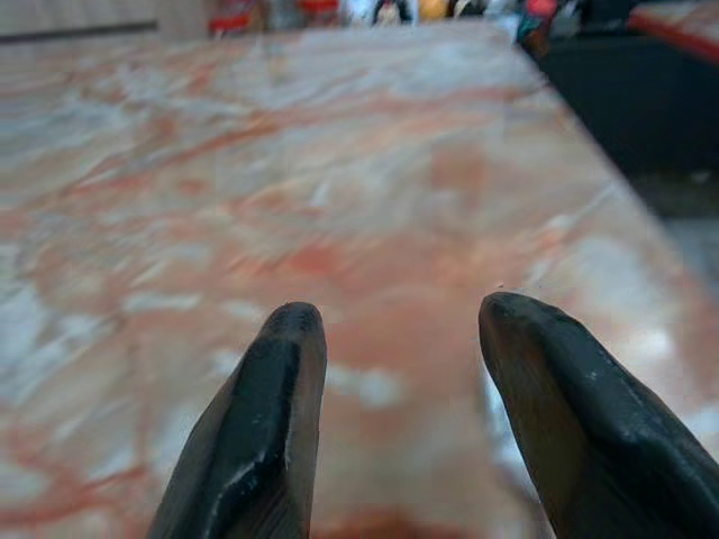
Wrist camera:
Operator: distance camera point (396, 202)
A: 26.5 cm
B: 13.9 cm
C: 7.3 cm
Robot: A: 26.5 cm
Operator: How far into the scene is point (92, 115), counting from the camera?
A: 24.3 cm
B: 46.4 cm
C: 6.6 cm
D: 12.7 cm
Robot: B: 46.4 cm
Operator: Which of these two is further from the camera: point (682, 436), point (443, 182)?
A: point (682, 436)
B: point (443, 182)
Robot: B: point (443, 182)
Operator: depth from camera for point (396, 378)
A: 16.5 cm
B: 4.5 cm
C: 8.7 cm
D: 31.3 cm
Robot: A: 16.5 cm
